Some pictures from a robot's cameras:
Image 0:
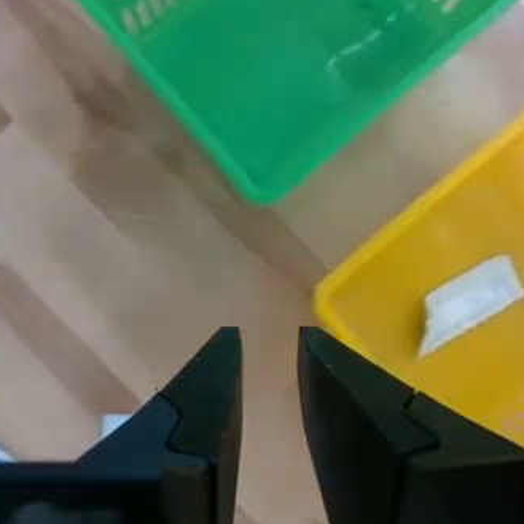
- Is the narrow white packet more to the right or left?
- Right.
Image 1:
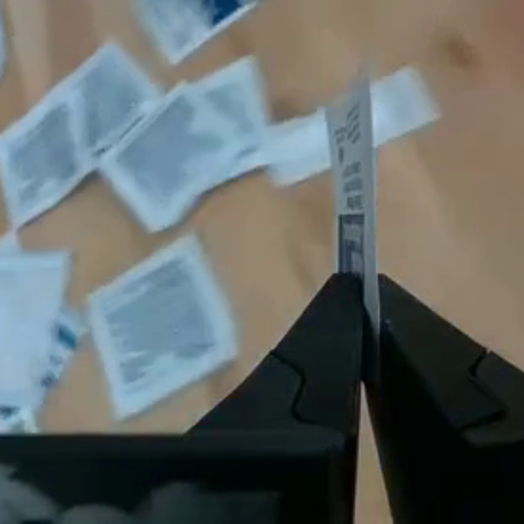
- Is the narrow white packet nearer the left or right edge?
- Left.
